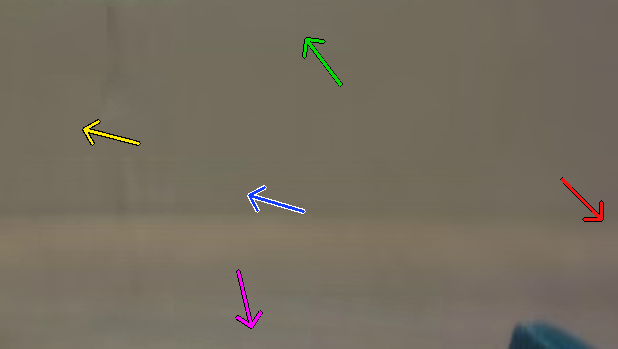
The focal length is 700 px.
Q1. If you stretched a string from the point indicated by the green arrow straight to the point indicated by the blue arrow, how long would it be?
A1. about 16.9 centimeters

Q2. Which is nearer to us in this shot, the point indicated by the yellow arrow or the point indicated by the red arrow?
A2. the point indicated by the yellow arrow

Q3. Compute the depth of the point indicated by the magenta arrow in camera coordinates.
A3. about 56.2 centimeters

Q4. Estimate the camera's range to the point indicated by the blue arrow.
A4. about 69.8 centimeters

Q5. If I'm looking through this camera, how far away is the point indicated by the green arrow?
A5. about 62.6 centimeters

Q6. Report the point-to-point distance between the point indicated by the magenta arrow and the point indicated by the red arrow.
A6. about 37.9 centimeters

